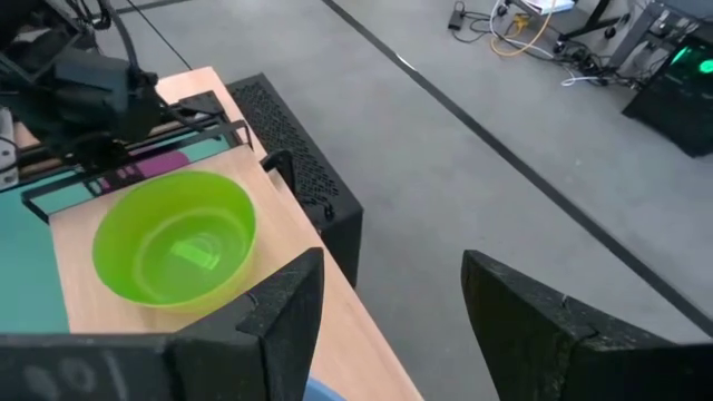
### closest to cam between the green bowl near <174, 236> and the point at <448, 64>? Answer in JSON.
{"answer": "green bowl near <174, 236>"}

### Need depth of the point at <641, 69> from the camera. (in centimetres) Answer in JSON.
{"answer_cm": 224.8}

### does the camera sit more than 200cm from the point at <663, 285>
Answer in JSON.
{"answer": false}

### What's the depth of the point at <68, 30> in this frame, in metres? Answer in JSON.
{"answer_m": 0.312}

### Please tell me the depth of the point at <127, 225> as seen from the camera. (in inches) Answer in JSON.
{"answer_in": 11.6}

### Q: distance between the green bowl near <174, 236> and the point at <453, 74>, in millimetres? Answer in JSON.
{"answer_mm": 2200}

